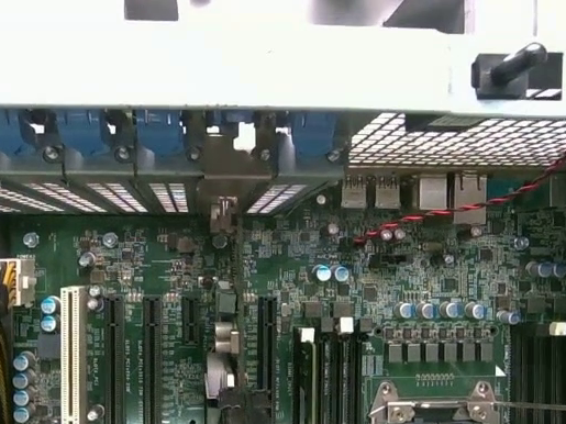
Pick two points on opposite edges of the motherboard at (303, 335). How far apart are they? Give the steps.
Real size ≈ 27.5 cm
Opposite edges: (13, 330), (511, 340)
Apparent size = √((511 − 13)² + (340 − 330)²) = 498 px
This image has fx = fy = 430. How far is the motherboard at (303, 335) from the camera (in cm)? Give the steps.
Depth = focal length × real size ÷ apparent size = 430 × 27.5 ÷ 498 = 23.7 cm
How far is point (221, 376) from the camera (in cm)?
22.2
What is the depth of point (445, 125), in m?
0.11
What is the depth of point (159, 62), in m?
0.08
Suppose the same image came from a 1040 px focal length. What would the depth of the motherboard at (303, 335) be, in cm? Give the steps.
Depth = focal length × real size ÷ apparent size = 1040 × 27.5 ÷ 498 = 57.4 cm
